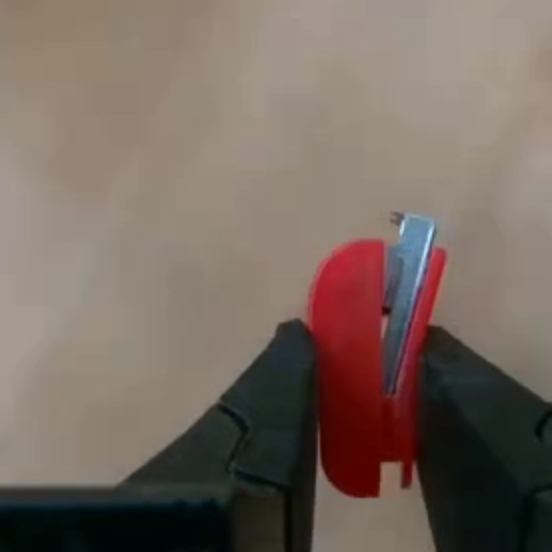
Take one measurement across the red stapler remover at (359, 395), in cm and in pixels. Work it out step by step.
Actual size ≈ 3.9 cm
Edge pixels: (344, 493), (383, 240)
Apparent size = sqrt((383 - 344)^2 + (493 - 240)^2) = 256 px
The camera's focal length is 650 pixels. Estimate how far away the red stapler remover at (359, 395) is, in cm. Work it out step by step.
Distance = focal length * actual size / apparent size = 650 * 3.9 / 256 = 9.9 cm
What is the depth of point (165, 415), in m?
0.13
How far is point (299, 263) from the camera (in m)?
0.14
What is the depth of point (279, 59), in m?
0.14
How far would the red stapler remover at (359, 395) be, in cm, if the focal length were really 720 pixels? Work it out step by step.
Distance = focal length * actual size / apparent size = 720 * 3.9 / 256 = 11.0 cm
